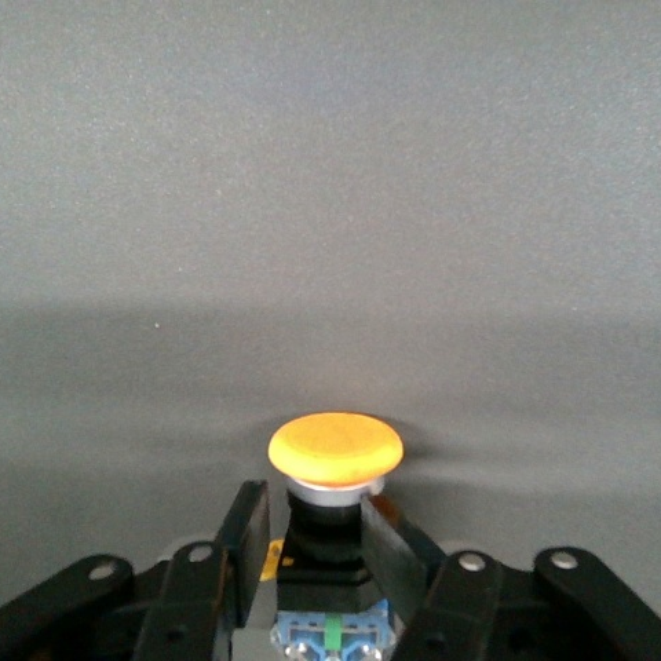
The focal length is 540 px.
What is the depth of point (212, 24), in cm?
15.7
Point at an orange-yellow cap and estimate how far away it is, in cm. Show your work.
Location: (321, 448)
Endpoints: (269, 449), (402, 449)
Size in the image = 402 - 269 = 133 px
Real size ≈ 4.0 cm
Depth = focal length · real size / size in the image = 540 · 4.0 / 133 = 16.2 cm
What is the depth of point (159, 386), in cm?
17.8
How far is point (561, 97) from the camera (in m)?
0.152
